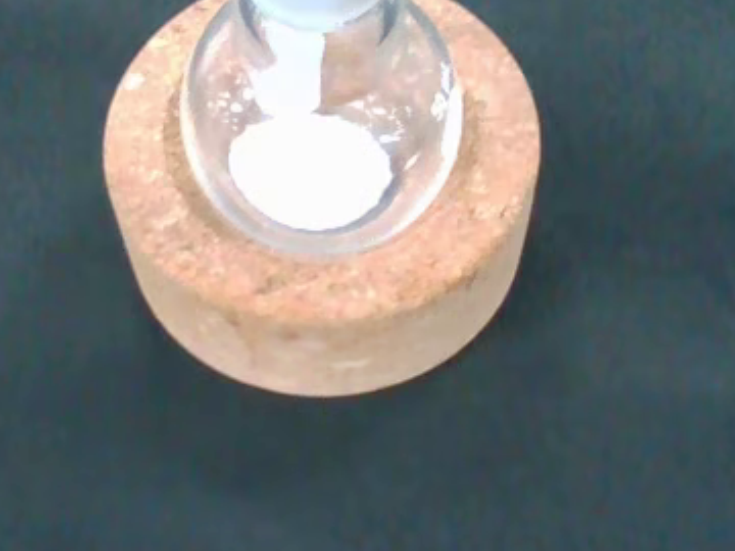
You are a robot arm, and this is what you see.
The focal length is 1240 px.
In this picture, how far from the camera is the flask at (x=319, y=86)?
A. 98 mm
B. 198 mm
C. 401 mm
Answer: B
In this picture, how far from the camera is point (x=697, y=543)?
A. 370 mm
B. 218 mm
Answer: B
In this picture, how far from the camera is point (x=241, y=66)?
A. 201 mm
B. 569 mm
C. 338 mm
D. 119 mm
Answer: A
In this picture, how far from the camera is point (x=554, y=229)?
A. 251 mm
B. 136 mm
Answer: A
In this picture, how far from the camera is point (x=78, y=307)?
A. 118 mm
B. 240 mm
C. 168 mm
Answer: B
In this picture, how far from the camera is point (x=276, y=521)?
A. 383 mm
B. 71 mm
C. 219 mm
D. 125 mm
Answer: C
